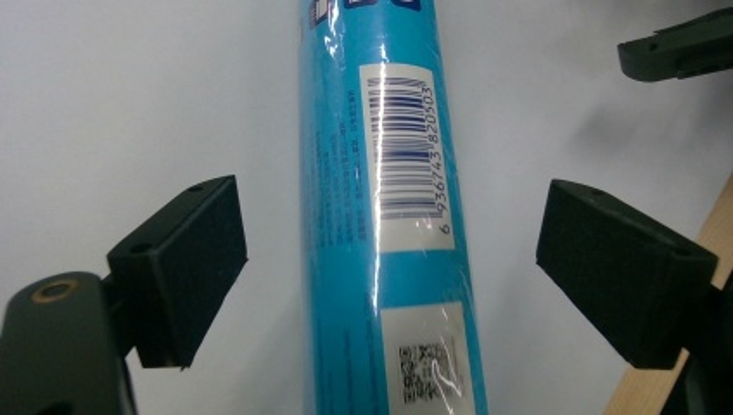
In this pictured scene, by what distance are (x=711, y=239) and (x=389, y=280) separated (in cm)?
17.2

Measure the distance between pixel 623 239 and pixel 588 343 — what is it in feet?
0.365

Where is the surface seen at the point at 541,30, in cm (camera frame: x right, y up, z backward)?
(9.2, 9.4, -19.6)

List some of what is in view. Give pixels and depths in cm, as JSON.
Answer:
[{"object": "roll", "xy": [381, 217], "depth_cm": 10.9}]

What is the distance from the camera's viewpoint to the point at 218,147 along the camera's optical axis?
0.173 m

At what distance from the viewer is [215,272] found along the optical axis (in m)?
0.086

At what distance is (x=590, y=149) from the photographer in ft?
0.594

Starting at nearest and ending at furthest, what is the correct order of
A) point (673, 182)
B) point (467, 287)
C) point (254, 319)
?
1. point (467, 287)
2. point (254, 319)
3. point (673, 182)

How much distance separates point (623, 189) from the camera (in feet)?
0.581

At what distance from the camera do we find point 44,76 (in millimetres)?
179

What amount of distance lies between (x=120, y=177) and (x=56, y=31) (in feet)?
0.284

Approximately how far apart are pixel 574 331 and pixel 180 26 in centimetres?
23.6

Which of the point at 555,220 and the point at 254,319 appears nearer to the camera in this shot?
the point at 555,220

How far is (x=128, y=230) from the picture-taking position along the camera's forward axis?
0.163 m

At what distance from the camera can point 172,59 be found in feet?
0.602

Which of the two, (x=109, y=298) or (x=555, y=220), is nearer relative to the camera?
(x=109, y=298)

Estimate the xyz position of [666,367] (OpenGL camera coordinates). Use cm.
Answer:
(5.8, -3.1, -7.2)

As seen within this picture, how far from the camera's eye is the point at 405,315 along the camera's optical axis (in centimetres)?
10.3
